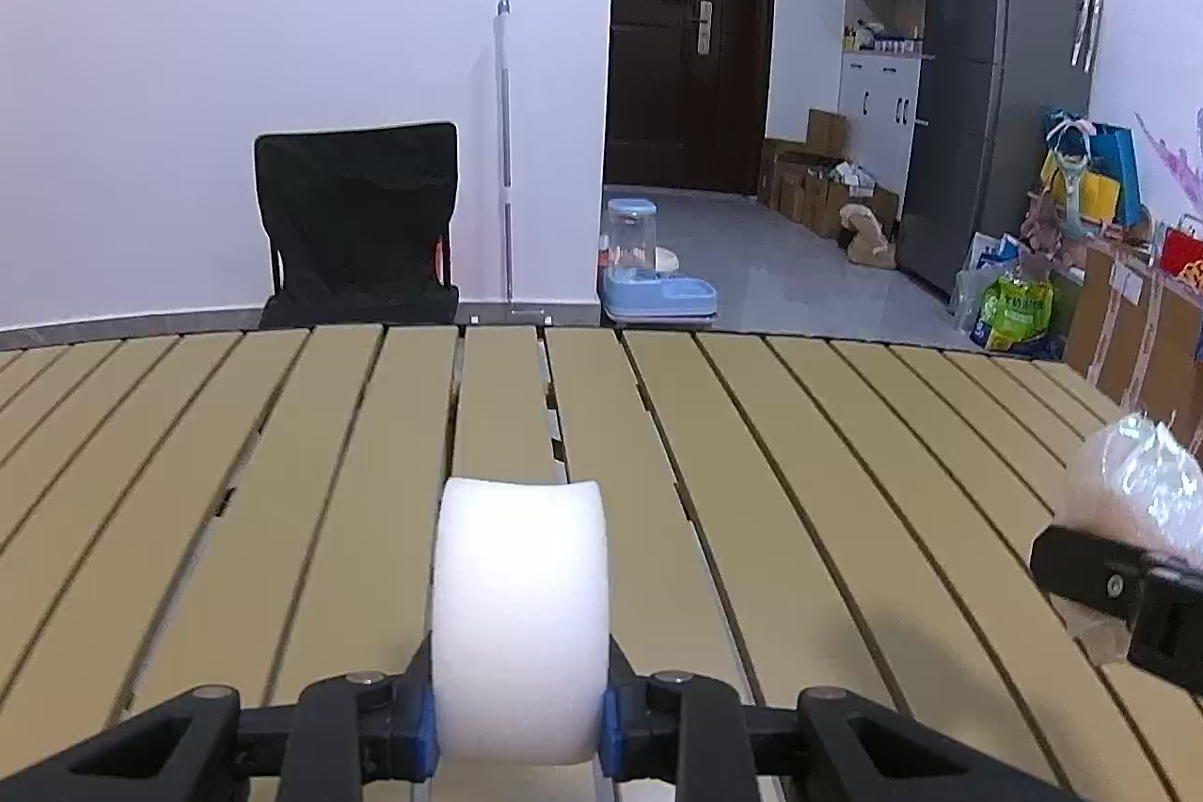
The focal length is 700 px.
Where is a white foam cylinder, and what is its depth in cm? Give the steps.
Position in the image: (522, 554)
Opposite edges: (515, 762), (524, 485)
Size in the image = √((524 − 515)² + (762 − 485)²) = 277 px
True size ≈ 5.0 cm
Distance from the camera = focal length × true size / size in the image = 700 × 5.0 / 277 = 12.6 cm
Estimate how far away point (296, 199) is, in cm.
112.8
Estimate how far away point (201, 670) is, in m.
0.246
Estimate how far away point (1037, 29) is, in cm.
163.4
